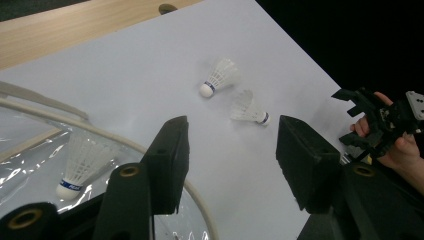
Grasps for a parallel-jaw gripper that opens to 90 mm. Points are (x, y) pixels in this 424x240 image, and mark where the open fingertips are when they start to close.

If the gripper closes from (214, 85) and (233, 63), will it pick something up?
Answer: No

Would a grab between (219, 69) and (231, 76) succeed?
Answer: No

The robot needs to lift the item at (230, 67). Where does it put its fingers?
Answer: [[211, 57], [231, 91]]

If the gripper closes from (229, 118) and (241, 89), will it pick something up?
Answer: No

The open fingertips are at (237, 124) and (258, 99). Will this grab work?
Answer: Yes

